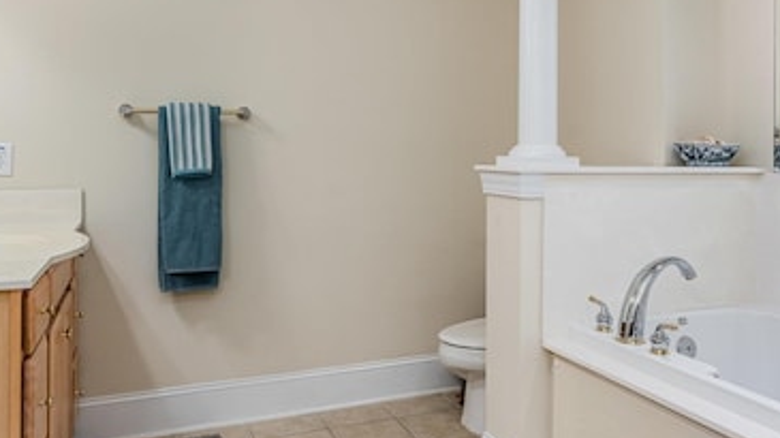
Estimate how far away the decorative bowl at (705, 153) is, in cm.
246.7
